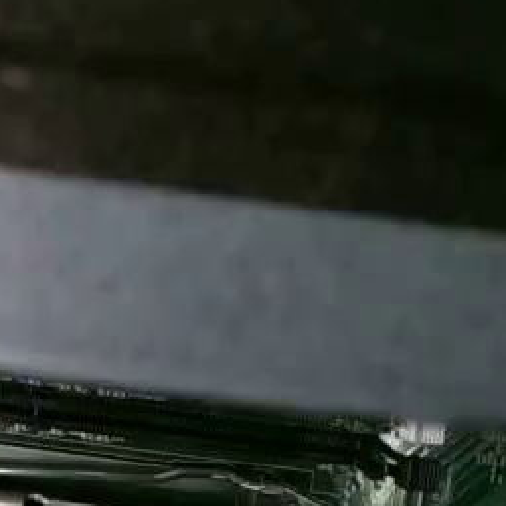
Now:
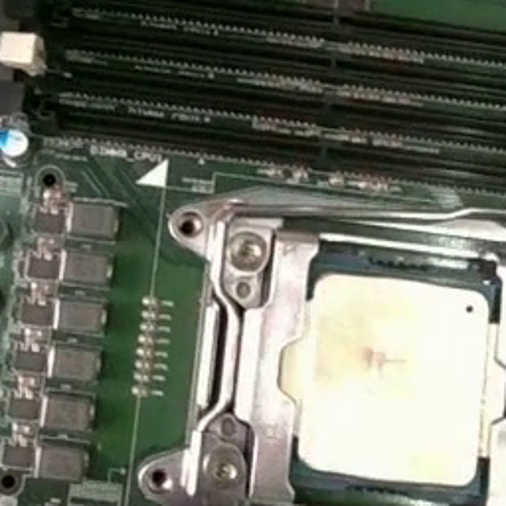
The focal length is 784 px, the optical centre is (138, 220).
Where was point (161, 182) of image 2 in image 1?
out of view
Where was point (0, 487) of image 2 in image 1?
out of view
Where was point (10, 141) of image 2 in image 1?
out of view
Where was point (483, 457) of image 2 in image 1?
out of view
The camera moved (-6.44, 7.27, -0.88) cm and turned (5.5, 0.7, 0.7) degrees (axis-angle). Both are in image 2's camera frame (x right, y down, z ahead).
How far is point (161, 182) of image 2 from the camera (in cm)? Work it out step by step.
Match in image 1: out of view, so can't triangulate
Depth by eye: about 17.6 cm
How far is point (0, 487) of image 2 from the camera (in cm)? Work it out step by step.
Match in image 1: out of view, so can't triangulate
Depth by eye: about 16.8 cm
